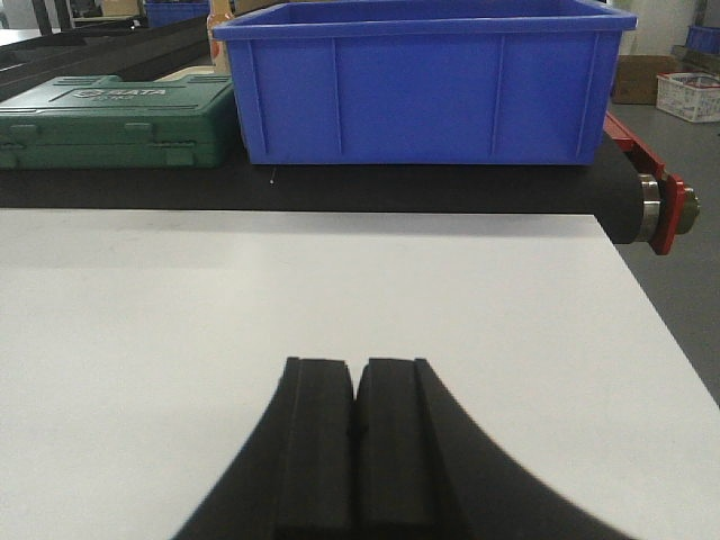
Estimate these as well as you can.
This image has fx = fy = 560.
**depth of the spot at (620,153)**
725 mm

**Check which of the spot at (476,308) and the spot at (606,371) is farther from the camera.**
the spot at (476,308)

**What distance is there between the spot at (548,250) and the white table at (338,294)?**
229 mm

**What is the true 3D distance from the spot at (379,277) to the spot at (476,308)?**
104 mm

**which one closer to camera, the spot at (379,277) or the spot at (469,460)?**
the spot at (469,460)

